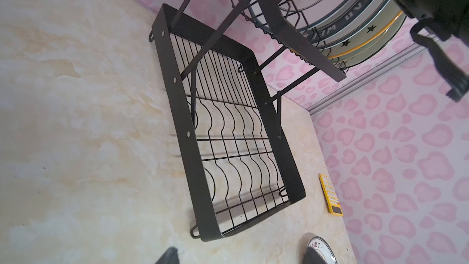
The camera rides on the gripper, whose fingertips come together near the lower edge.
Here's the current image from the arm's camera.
[INFO] the dish rack seen at (241, 172) side-to-side offset from the jaws: 0.010 metres right
[INFO] the dish rack seen at (241, 172) approach-axis distance ahead of gripper: 0.300 metres
